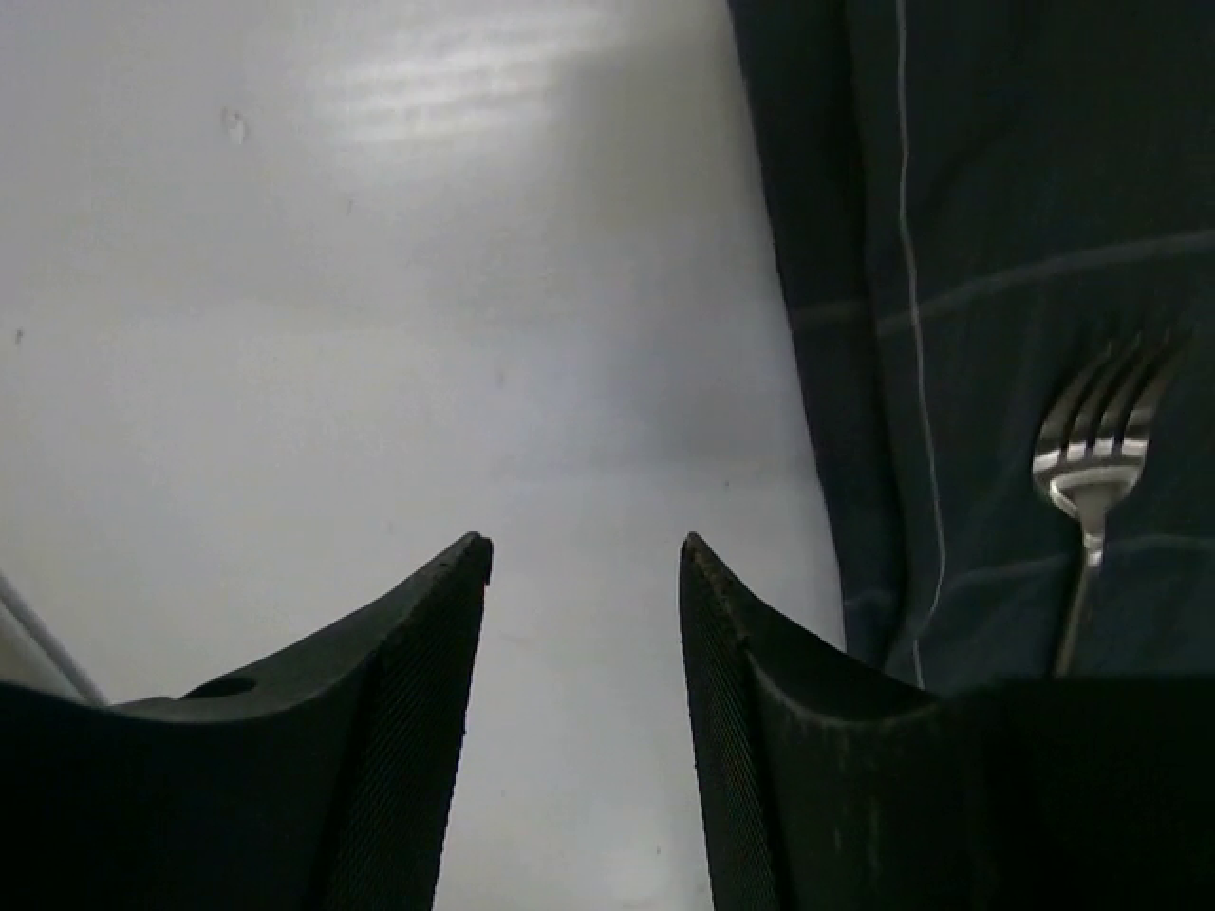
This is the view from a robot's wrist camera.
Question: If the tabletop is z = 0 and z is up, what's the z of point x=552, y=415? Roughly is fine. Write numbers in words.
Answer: Zero centimetres.

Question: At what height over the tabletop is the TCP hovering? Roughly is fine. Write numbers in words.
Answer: Six centimetres.

